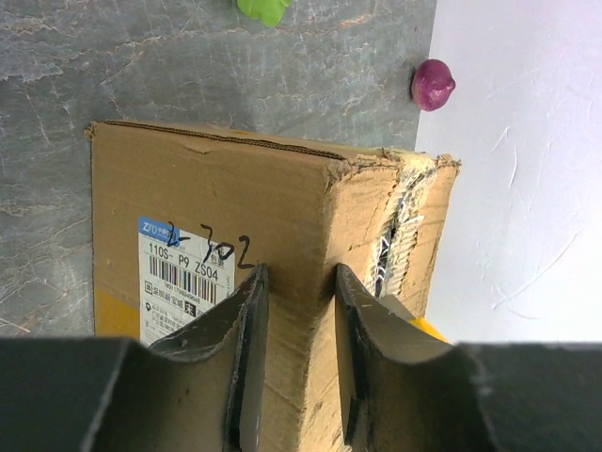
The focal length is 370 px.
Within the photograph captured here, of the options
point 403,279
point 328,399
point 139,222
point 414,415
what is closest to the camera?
point 414,415

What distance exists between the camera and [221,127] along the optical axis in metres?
0.300

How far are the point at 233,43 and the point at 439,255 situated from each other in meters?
0.591

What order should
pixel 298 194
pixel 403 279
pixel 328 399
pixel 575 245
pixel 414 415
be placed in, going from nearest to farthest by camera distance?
pixel 414 415
pixel 298 194
pixel 328 399
pixel 403 279
pixel 575 245

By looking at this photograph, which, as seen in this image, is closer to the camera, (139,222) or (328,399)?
(328,399)

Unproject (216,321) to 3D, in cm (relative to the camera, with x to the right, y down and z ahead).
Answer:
(-2.2, 2.3, 9.0)

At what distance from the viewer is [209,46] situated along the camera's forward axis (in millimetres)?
273

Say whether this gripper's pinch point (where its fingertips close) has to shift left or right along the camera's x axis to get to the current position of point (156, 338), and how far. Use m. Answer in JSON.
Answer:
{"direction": "left", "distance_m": 0.082}

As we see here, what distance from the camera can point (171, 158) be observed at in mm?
173

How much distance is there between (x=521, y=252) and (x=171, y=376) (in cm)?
72.7

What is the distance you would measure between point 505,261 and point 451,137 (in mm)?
248

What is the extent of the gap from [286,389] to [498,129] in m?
0.631

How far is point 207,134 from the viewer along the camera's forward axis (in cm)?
18.0

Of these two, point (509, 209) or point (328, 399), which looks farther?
point (509, 209)

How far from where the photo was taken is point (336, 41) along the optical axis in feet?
1.313

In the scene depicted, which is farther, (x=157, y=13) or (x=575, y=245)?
(x=575, y=245)

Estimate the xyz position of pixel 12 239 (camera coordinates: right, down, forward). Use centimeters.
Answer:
(-16.2, 0.7, 20.1)

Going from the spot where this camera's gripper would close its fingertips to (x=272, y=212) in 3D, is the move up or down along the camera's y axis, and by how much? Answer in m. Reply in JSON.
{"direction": "up", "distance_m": 0.025}

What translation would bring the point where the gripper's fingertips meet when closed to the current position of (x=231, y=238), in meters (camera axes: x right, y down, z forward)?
(-0.029, -0.014, 0.007)

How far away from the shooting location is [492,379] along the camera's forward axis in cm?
3.2

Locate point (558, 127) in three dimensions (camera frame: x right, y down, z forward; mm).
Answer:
(401, -158, 582)

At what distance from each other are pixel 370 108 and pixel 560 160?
1.113 feet

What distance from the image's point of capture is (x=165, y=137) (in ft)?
0.579

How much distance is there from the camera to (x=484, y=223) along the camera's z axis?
2.221ft

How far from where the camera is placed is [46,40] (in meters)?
0.192

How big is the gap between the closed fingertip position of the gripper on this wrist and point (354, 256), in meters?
0.023

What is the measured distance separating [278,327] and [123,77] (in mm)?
186
